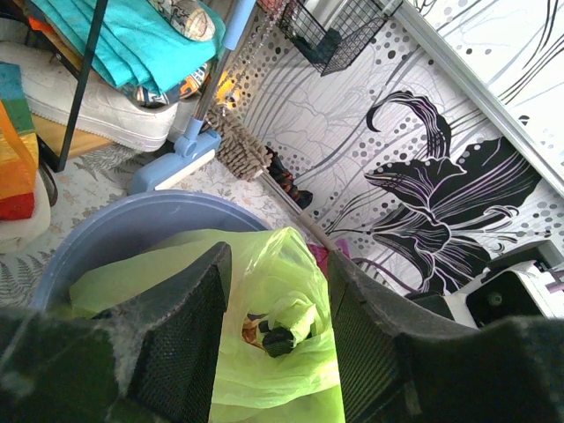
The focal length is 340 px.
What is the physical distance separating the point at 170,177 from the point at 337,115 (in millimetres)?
408

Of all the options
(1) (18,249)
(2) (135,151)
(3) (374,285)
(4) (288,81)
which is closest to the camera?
(3) (374,285)

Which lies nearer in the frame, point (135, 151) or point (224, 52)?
point (224, 52)

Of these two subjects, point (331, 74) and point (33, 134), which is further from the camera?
point (331, 74)

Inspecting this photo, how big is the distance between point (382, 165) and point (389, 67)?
0.687ft

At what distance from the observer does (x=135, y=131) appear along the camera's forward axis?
1.926ft

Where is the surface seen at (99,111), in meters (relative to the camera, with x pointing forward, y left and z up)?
(0.553, 0.298, 0.172)

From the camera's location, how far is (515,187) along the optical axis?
0.66 metres

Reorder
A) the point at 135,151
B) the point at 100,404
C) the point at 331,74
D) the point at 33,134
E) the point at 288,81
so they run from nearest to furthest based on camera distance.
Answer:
the point at 100,404
the point at 33,134
the point at 135,151
the point at 331,74
the point at 288,81

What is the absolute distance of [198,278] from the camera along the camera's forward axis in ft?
0.34

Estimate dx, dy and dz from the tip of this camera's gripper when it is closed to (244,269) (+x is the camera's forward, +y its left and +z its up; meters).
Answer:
(0.042, 0.019, -0.014)

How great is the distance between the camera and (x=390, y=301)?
89 mm

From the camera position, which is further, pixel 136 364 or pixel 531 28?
pixel 531 28

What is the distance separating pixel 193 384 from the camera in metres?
0.09

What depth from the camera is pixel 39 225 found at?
0.47 meters

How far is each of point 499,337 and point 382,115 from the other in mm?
767

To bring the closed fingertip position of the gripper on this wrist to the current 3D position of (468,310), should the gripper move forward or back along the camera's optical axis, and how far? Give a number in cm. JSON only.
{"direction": "forward", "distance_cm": 5.8}

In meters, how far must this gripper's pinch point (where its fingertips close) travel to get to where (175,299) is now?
0.07

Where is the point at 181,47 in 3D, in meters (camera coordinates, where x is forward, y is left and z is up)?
(0.472, 0.140, 0.237)

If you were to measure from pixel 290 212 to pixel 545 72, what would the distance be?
0.55 meters

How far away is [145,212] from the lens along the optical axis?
30.3 centimetres

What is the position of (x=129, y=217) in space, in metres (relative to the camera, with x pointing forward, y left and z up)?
(0.294, 0.131, 0.000)

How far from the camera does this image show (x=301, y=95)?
820 millimetres

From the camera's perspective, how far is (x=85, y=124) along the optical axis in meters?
0.57

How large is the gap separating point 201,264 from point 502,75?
69.4 cm

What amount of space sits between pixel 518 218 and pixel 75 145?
0.84 m

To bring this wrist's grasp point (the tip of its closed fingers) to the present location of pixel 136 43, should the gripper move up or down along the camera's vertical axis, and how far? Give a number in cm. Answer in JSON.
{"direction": "up", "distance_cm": 23.3}
